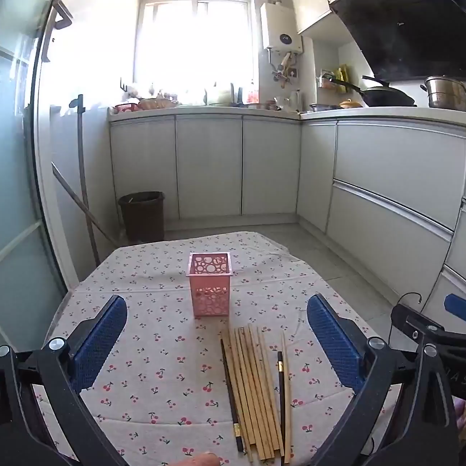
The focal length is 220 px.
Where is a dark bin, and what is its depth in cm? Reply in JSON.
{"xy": [143, 216], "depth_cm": 108.0}
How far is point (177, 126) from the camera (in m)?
1.182
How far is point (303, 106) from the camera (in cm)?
159.1
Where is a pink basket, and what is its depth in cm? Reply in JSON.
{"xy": [211, 297], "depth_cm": 39.1}
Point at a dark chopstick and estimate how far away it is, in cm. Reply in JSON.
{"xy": [229, 385], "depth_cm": 26.9}
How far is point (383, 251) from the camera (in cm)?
73.8
